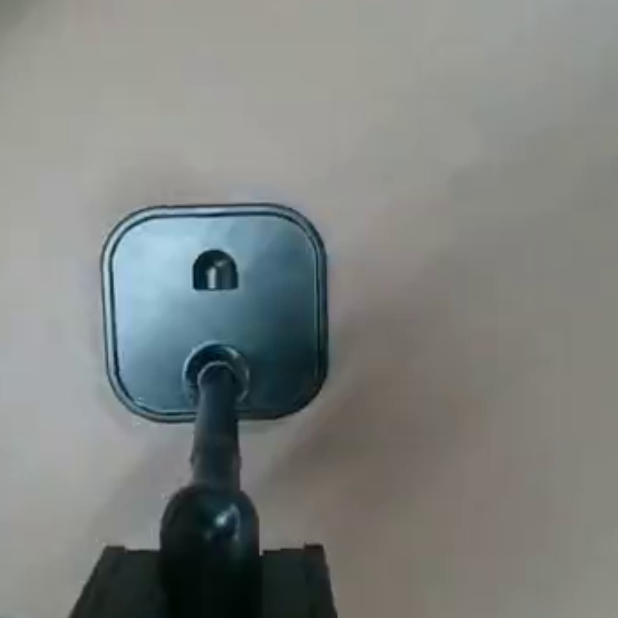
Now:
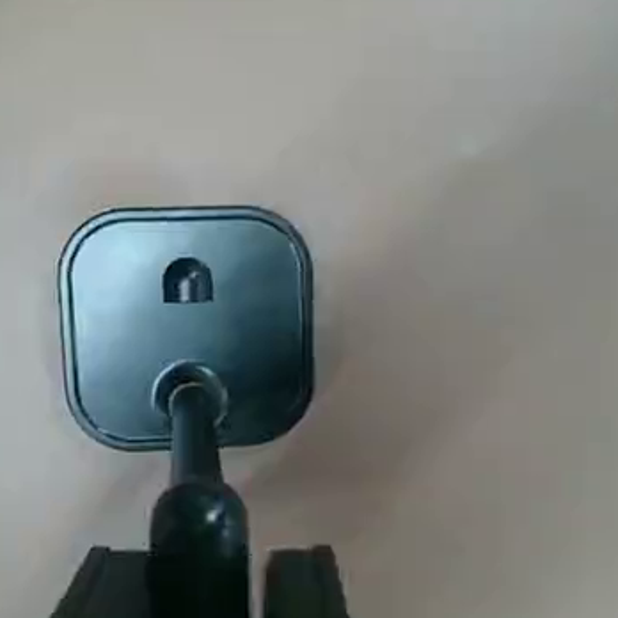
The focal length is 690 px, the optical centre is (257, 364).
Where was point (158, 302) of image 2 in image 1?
[189, 289]
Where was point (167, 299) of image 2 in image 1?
[197, 286]
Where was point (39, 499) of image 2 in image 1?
[82, 466]
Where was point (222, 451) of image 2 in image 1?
[243, 426]
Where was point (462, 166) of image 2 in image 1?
[464, 166]
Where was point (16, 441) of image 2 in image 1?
[62, 414]
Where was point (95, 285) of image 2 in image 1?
[133, 274]
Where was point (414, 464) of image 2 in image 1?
[420, 438]
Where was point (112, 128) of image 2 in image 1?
[149, 135]
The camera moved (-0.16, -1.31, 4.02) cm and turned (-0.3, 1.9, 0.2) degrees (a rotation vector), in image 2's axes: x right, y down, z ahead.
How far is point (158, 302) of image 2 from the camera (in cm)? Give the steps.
Match in image 1: (189, 289)
Lens distortion: small
Without the rotation = (189, 289) rotated by (0.3, -1.9, -0.2) degrees = (165, 285)
Disparity in y = 285 - 302 = -17 px
Pixels from centre = 285 - 364 = -79 px
Depth = (focal length * move down - pixels from centre * move ahead) / disparity = (690 * (-1.31) - (-79) * 4.02) / (-17) = (-903.9 - (-317.58)) / (-17) = -586.32 / (-17) = 34.5 cm
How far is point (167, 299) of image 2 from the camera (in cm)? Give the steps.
Match in image 1: (197, 286)
Lens distortion: small
Without the rotation = (197, 286) rotated by (0.3, -1.9, -0.2) degrees = (174, 282)
Disparity in y = 282 - 299 = -17 px
Pixels from centre = 282 - 364 = -82 px
Depth = (focal length * move down - pixels from centre * move ahead) / disparity = (690 * (-1.31) - (-82) * 4.02) / (-17) = (-903.9 - (-329.64)) / (-17) = -574.26 / (-17) = 33.8 cm
